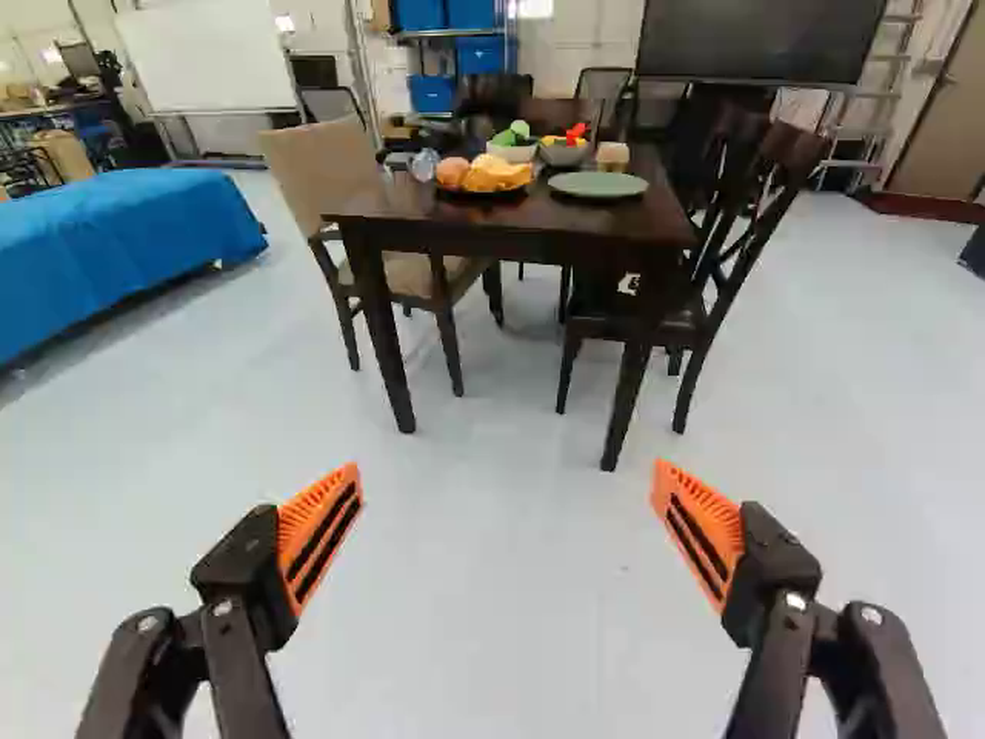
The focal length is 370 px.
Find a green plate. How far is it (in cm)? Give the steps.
Pixel: (604, 185)
Edges: (548, 181), (646, 188)
Size in the image = sqrt((646 - 548)^2 + (188 - 181)^2) = 98 px
Real size: about 24.6 cm
Depth = focal length * real size / size in the image = 370 * 24.6 / 98 = 92.9 cm
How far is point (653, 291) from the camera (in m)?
0.736
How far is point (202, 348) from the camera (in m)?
1.627
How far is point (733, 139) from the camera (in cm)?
122.0
